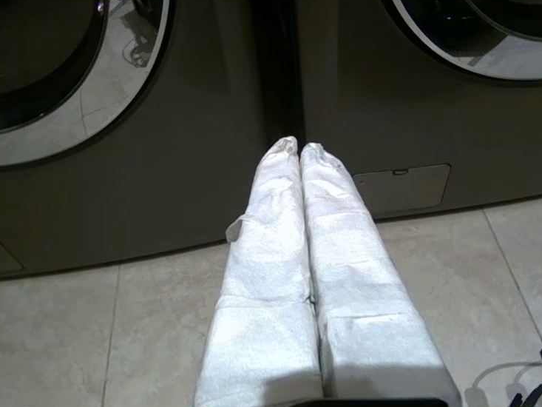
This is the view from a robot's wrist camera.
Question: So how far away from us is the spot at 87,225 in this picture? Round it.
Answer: 77 centimeters

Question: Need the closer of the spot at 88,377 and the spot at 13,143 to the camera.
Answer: the spot at 13,143

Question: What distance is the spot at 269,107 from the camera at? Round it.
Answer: 69 centimeters

